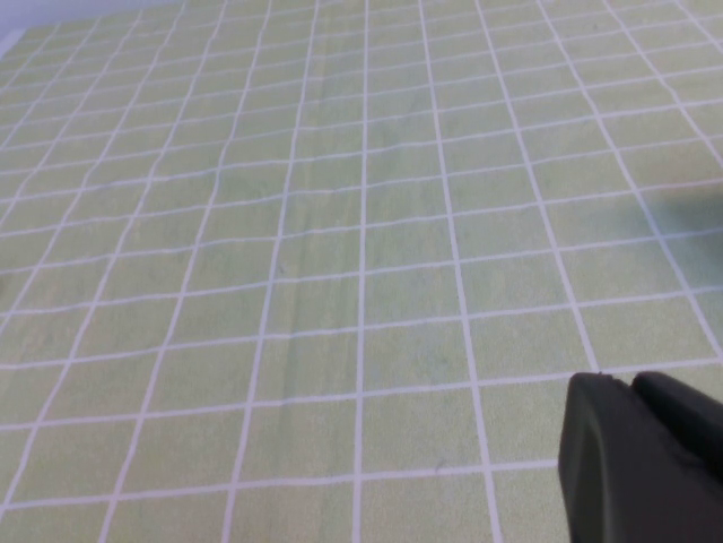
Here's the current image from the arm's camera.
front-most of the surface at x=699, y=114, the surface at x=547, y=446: the surface at x=547, y=446
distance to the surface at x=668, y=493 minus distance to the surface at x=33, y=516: -19.0 centimeters
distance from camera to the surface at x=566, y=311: 30.3 centimeters
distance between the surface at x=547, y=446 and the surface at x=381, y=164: 22.3 centimeters
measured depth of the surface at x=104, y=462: 28.4 centimeters
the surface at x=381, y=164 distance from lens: 42.3 centimeters
